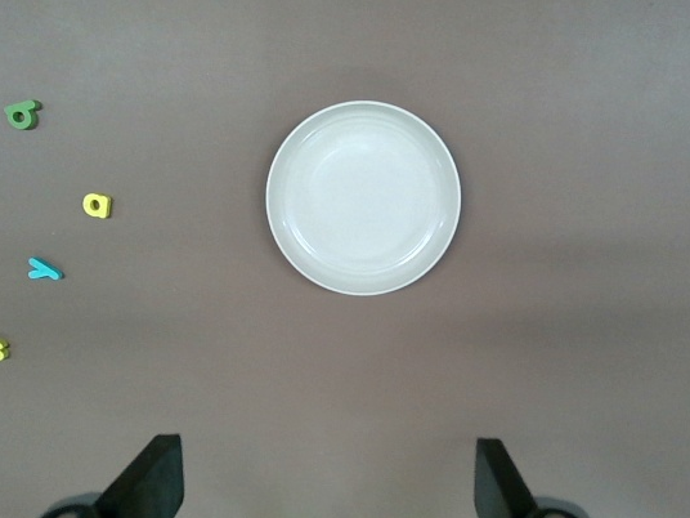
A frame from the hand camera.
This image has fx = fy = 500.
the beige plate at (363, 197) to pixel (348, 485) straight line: 36.4 cm
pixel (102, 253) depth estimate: 55.8 cm
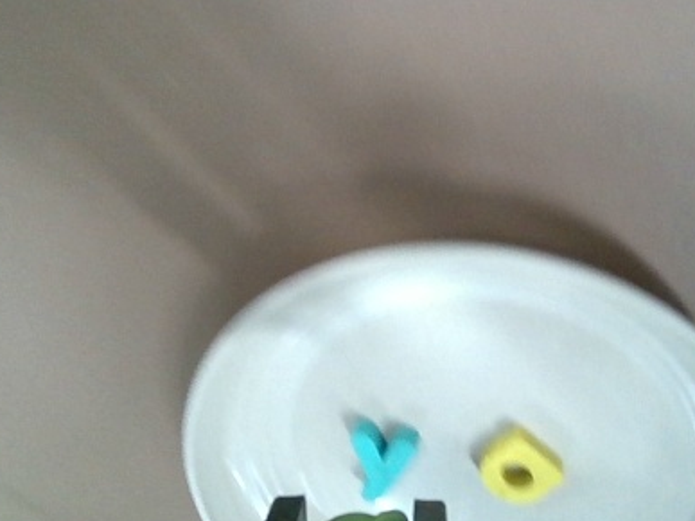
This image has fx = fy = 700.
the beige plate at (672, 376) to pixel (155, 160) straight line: 17.1 cm
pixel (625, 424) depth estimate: 21.3 cm
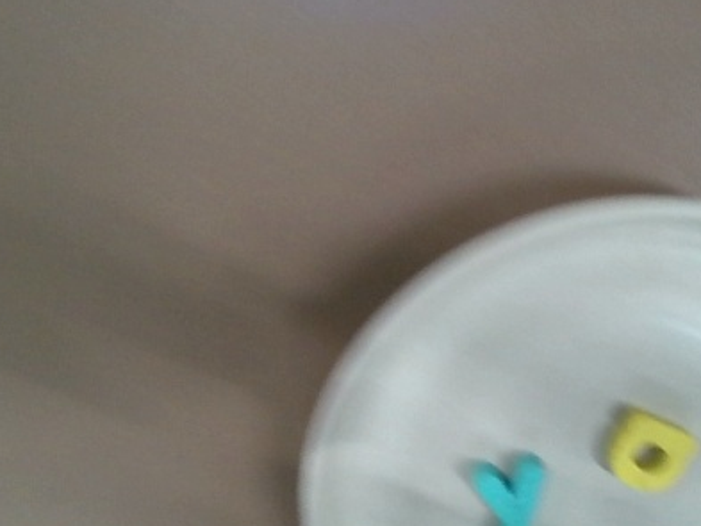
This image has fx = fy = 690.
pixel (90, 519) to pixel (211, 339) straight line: 8.5 cm
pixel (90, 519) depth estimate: 24.9 cm
